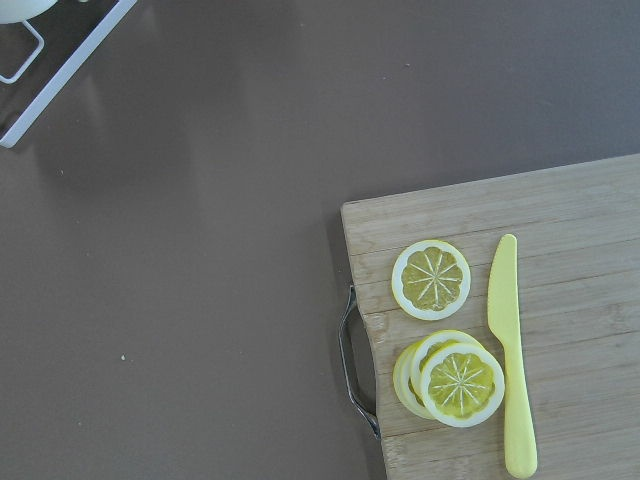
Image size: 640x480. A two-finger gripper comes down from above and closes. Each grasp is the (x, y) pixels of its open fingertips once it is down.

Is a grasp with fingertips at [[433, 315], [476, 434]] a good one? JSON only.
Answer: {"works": true}

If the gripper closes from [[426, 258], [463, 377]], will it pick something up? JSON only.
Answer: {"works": false, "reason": "finger_hits_object"}

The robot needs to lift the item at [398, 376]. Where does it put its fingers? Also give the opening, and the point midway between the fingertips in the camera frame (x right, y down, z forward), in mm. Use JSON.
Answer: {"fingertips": [[441, 318], [462, 432]], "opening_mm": 81, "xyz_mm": [94, 94, 333]}

